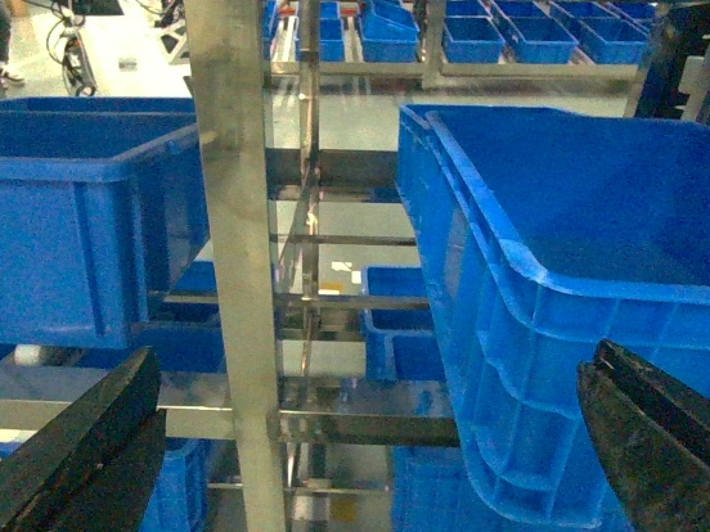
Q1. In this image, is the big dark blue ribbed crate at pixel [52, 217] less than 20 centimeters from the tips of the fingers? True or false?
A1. false

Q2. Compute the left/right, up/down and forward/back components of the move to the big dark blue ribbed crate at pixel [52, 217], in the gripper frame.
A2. 23.5 centimeters left / 13.4 centimeters down / 29.8 centimeters forward

